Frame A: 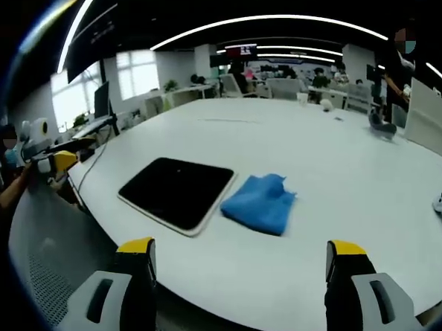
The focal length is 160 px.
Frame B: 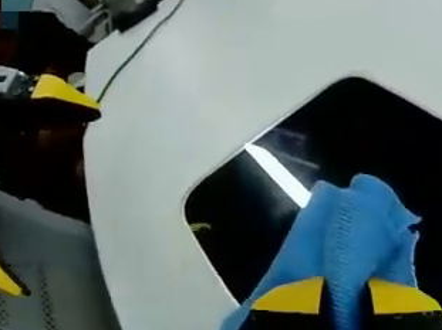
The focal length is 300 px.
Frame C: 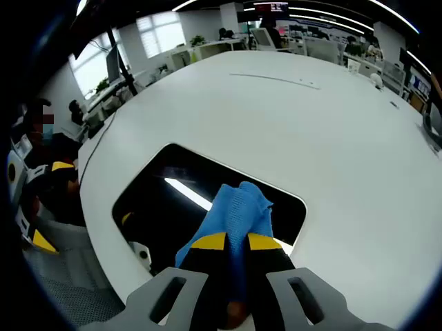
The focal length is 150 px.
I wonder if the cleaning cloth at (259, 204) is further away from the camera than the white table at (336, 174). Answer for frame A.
No.
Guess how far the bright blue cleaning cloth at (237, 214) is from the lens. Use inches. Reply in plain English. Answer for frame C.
Approximately 4.4 in.
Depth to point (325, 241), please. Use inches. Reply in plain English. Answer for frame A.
It's 6.2 in away.
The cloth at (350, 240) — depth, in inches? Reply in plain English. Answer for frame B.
The camera is 4.1 in from the cloth at (350, 240).
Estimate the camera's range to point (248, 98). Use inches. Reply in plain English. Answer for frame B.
I'd say 9.6 in.
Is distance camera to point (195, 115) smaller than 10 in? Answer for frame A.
No.
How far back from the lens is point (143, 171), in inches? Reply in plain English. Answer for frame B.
Point (143, 171) sits about 9.8 in away.
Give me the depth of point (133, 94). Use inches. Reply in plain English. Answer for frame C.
About 28.7 in.
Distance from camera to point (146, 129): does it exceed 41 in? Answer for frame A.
No.
